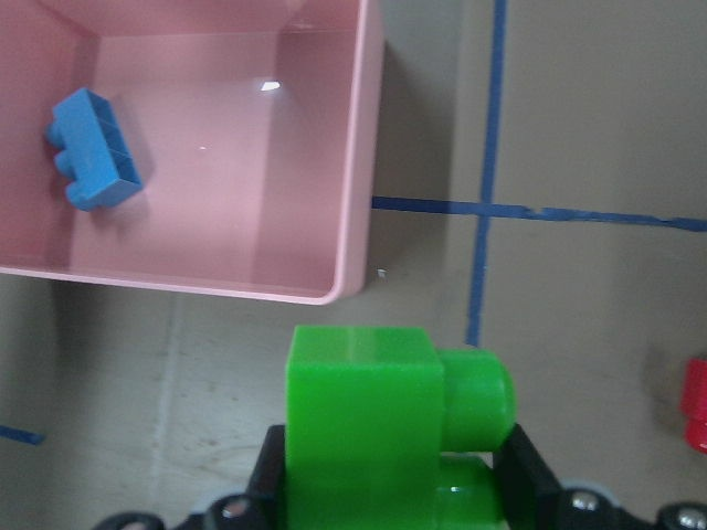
**Say the depth of the surface at x=16, y=234.
a: 30.6 centimeters b: 44.3 centimeters**
b

**Now find how far the surface at x=16, y=234 is from the surface at x=442, y=122.
a: 21.0 centimeters b: 37.5 centimeters**
b

**What distance is there between the surface at x=13, y=43 and the surface at x=177, y=405?
a: 61.6 centimeters b: 33.7 centimeters**
b

**How much distance lies between the surface at x=138, y=380 and the surface at x=254, y=157, point to point?
a: 43.3 centimeters b: 21.8 centimeters**
b

